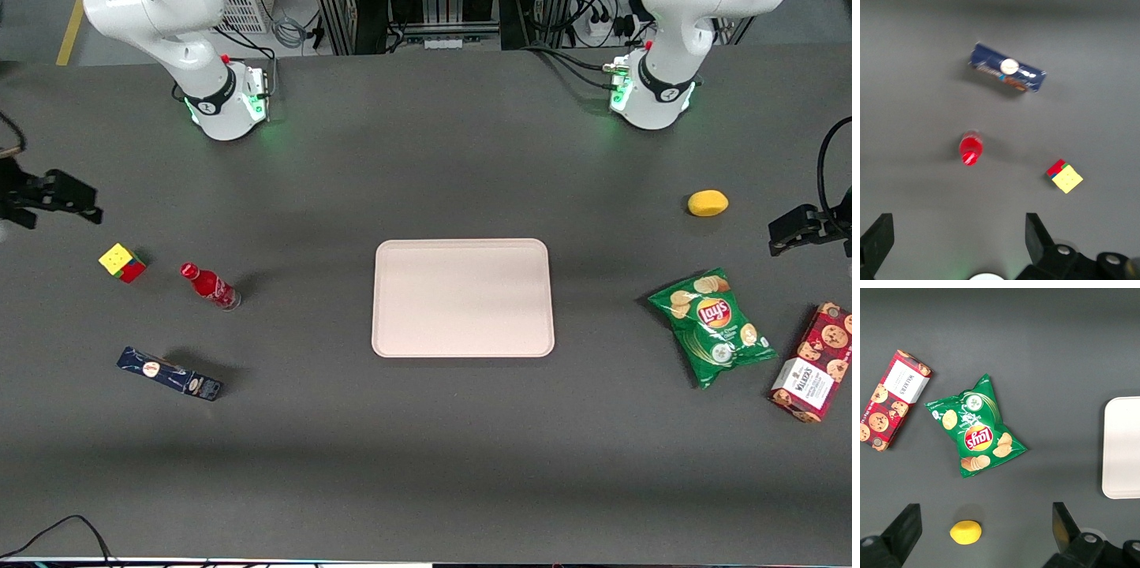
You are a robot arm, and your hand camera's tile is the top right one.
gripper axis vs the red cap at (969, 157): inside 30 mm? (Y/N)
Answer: Y.
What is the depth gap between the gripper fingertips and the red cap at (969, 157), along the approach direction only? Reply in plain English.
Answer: Measured along the approach axis, the fingertips are short of the red cap at (969, 157) by 273 mm.
